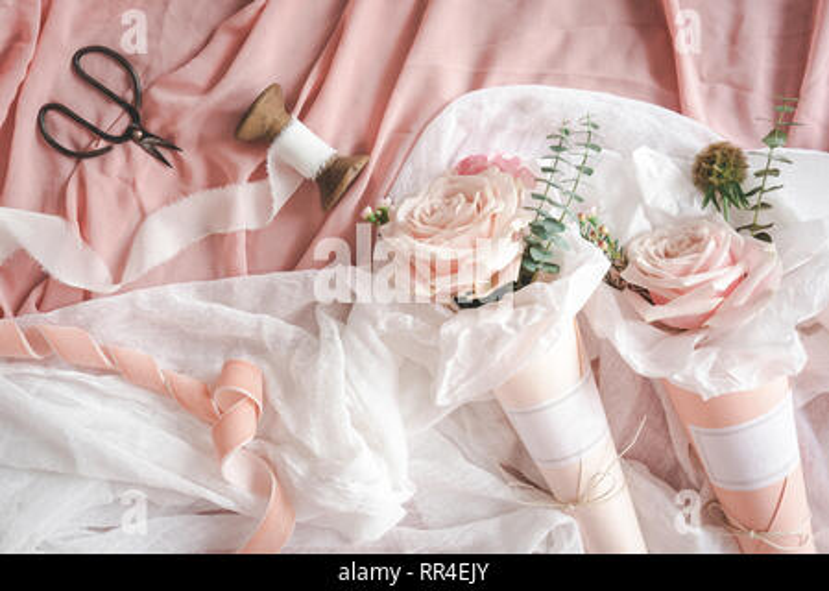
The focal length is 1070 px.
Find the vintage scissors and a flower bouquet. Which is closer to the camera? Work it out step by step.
Vintage scissors: pixel (120, 102), depth ≈ 74.9 cm
Flower bouquet: pixel (519, 314), depth ≈ 64.9 cm
Depths: 64.9 < 74.9
Closer to the camera: flower bouquet
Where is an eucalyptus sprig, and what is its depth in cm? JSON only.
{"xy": [562, 185], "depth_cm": 71.8}
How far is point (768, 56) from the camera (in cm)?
75.2
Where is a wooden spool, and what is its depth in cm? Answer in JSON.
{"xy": [277, 122], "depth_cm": 73.2}
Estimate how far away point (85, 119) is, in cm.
75.3
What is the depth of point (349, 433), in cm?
69.1
